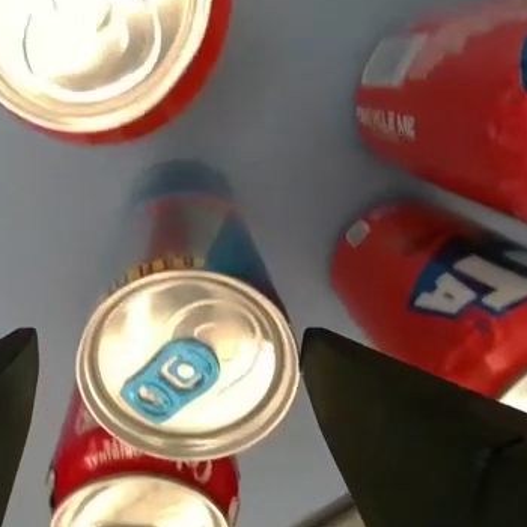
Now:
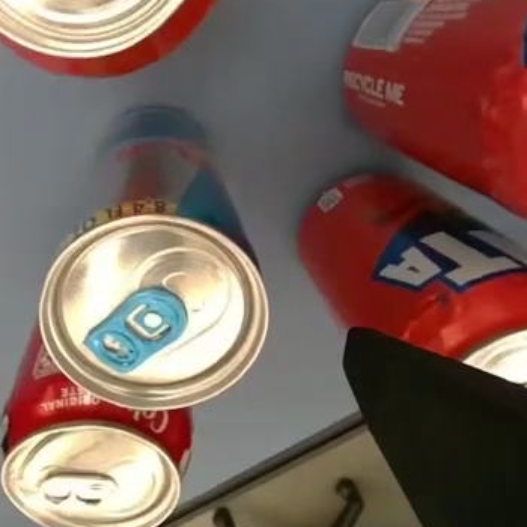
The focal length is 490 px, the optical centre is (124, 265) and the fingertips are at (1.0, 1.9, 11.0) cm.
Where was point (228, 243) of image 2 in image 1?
[254, 293]
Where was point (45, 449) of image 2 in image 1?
[93, 503]
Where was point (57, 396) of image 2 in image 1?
[100, 449]
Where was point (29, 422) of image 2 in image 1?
[75, 476]
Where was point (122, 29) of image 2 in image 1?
[132, 99]
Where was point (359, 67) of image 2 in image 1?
[369, 102]
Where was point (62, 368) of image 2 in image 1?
[100, 421]
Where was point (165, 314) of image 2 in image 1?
[198, 364]
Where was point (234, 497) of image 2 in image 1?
out of view
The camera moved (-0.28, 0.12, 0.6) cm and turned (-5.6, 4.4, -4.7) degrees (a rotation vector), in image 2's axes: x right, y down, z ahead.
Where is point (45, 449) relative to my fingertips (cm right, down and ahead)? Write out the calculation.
Same point in image 1: (93, 503)
Lens distortion: small
Without the rotation = (93, 503) rotated by (5.6, -4.4, 4.7) degrees = (40, 444)
Parallax in x = 40 − 45 = -5 px, too small to triangulate
Estimated depth ≈ 14.1 cm
Right of the camera = (x − centre x) × depth / focal length = (45 − 124) × 14.1 / 490 = -2.3 cm
Down from the camera = (y − centre y) × depth / focal length = (449 − 265) × 14.1 / 490 = 5.3 cm
Offset = (right, down, depth) − fingertips = (-2.3, 5.3, 14.1) − (1.0, 1.9, 11.0) = (-3.3, 3.4, 3.1) cm
Between the fingers? no
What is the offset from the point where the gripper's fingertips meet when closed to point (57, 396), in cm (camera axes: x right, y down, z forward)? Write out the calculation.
Same point in image 1: (100, 449)
Lens distortion: small
Without the rotation = (100, 449) rotated by (5.6, -4.4, 4.7) degrees = (51, 393)
Parallax in x = 51 − 57 = -6 px, too small to triangulate
Estimated depth ≈ 14.3 cm
Right of the camera = (x − centre x) × depth / focal length = (57 − 124) × 14.3 / 490 = -2.0 cm
Down from the camera = (y − centre y) × depth / focal length = (396 − 265) × 14.3 / 490 = 3.8 cm
Offset = (right, down, depth) − fingertips = (-2.0, 3.8, 14.3) − (1.0, 1.9, 11.0) = (-3.0, 1.9, 3.3) cm
Between the fingers? no
